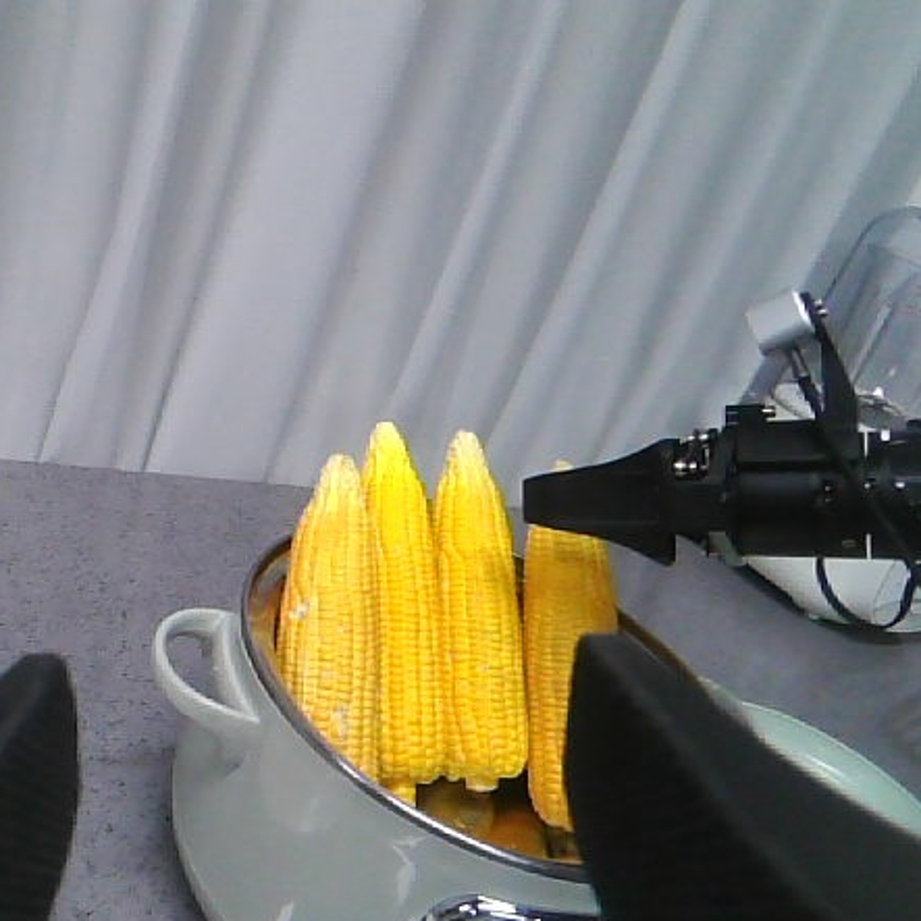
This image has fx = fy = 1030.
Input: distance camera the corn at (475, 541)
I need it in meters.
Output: Roughly 0.531 m.
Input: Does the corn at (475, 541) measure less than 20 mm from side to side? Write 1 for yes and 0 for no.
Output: 0
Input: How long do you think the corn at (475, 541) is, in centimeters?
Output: It's 18.4 cm long.
